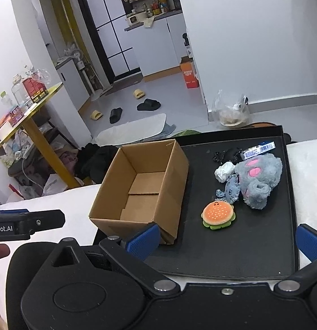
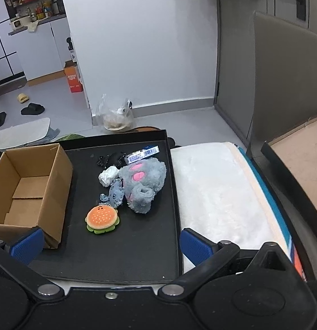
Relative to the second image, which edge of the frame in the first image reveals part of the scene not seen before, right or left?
left
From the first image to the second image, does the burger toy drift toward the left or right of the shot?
left
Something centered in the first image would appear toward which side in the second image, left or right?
left
